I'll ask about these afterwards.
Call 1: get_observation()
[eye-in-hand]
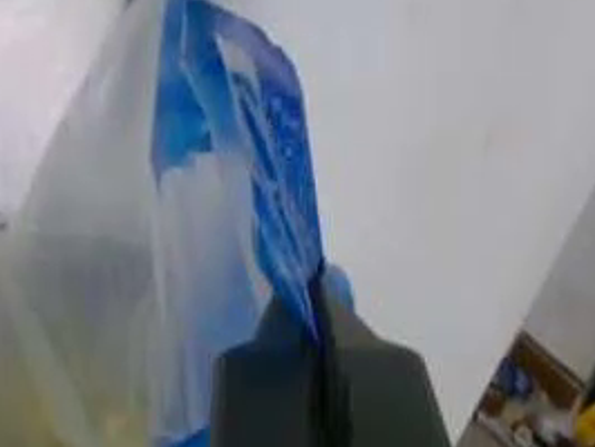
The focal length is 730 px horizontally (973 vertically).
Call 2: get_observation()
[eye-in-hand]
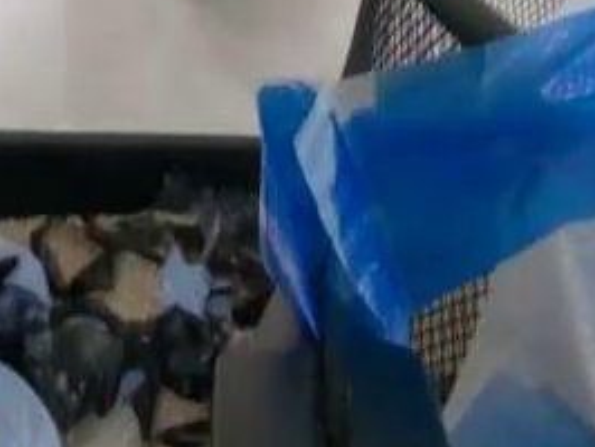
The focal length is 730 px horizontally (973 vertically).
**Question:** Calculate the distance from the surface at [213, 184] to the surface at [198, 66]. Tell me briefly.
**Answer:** It comes to 7.7 centimetres.

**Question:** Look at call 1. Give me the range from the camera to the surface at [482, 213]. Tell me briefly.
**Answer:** I'd say 59.1 centimetres.

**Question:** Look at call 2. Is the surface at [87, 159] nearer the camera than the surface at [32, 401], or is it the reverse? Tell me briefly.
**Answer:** The nearer one is the surface at [32, 401].

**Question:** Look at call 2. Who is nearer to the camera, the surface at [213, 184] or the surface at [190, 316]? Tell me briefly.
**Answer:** That would be the surface at [190, 316].

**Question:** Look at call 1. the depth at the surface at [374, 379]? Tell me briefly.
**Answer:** Roughly 11.0 centimetres from the viewpoint.

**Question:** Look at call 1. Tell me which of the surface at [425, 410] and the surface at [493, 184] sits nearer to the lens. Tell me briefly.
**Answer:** Should be the surface at [425, 410].

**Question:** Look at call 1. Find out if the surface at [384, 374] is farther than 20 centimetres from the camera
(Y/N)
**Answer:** N

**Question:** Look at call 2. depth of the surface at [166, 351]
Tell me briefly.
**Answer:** Roughly 43.4 centimetres from the viewpoint.

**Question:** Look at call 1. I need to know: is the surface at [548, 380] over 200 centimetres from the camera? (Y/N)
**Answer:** Y

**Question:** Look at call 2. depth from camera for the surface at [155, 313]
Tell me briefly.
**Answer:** The surface at [155, 313] sits about 46.3 centimetres away.

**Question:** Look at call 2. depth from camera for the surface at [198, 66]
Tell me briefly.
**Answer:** The surface at [198, 66] sits about 51.0 centimetres away.

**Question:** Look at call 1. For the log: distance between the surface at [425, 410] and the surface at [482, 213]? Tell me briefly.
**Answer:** Around 50.1 centimetres.

